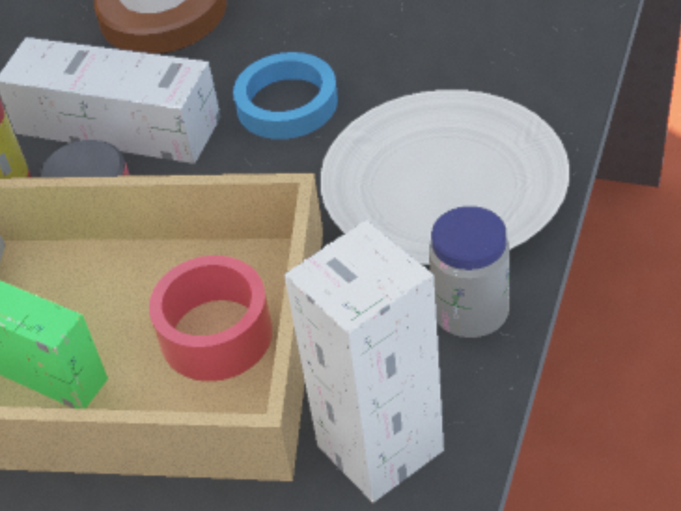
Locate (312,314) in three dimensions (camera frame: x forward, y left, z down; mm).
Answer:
(817, 19, 39)

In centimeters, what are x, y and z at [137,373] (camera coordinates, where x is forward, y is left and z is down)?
(103.6, 17.2, 10.0)

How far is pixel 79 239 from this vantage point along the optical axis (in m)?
1.145

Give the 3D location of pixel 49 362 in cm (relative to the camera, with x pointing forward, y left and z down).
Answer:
(97.2, 23.2, 8.6)

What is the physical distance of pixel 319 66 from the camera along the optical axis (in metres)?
1.242

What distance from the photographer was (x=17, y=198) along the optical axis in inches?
43.64

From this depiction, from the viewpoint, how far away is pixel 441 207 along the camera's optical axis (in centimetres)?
112.7

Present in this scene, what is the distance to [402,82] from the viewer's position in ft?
4.099

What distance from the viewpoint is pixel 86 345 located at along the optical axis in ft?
3.240

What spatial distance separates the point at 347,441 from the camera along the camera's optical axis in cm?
90.5

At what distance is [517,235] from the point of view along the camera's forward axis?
3.532 ft

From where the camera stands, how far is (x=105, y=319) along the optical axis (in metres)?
1.078
